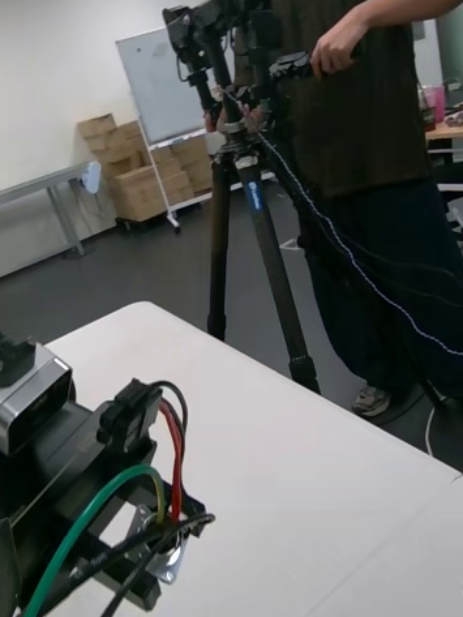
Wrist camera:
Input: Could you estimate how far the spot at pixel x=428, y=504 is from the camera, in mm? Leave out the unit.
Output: 490
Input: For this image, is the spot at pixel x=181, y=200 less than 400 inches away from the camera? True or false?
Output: true
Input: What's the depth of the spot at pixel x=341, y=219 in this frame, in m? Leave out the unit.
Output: 1.376
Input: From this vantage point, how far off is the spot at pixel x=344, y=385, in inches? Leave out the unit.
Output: 76.7
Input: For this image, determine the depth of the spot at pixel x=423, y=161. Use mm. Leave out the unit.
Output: 1276
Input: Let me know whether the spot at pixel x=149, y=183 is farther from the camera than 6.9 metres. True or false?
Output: false
